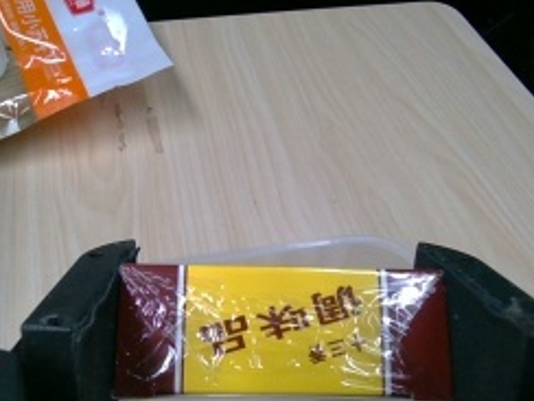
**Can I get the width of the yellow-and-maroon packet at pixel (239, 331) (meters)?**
0.021

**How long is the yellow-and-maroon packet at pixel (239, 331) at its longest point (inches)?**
2.3

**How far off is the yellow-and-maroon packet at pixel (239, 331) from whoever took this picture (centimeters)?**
8.0

